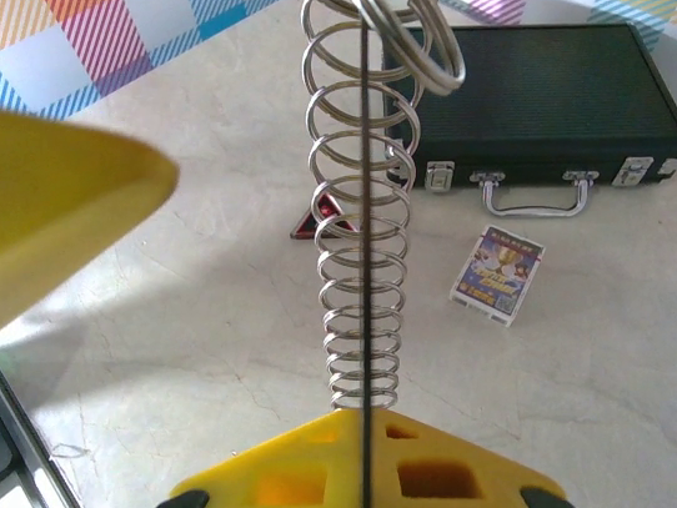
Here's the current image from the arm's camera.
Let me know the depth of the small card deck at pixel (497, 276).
446 millimetres
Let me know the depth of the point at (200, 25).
748 millimetres
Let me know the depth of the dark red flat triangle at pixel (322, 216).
495 millimetres
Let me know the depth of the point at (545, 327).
436 millimetres
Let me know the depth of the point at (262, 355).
440 millimetres
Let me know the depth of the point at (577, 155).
470 millimetres
